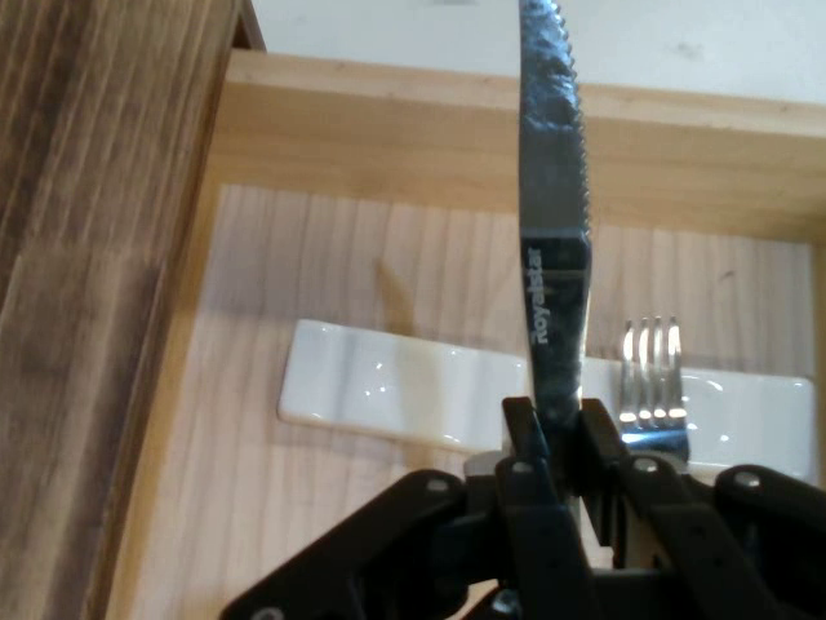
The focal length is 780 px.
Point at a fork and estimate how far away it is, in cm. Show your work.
Position in the image: (652, 412)
Edge pixels: (621, 394), (680, 389)
Apparent size = sqrt((680 - 621)^2 + (394 - 389)^2) = 59 px
Real size ≈ 2.4 cm
Depth = focal length * real size / apparent size = 780 * 2.4 / 59 = 31.7 cm
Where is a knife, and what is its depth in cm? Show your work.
Position in the image: (555, 242)
Edge pixels: (521, 230), (588, 227)
Apparent size = sqrt((588 - 521)^2 + (230 - 227)^2) = 67 px
Real size ≈ 1.3 cm
Depth = focal length * real size / apparent size = 780 * 1.3 / 67 = 15.1 cm
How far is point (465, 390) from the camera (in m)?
0.340
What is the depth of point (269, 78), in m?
0.311
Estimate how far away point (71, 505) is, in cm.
23.5
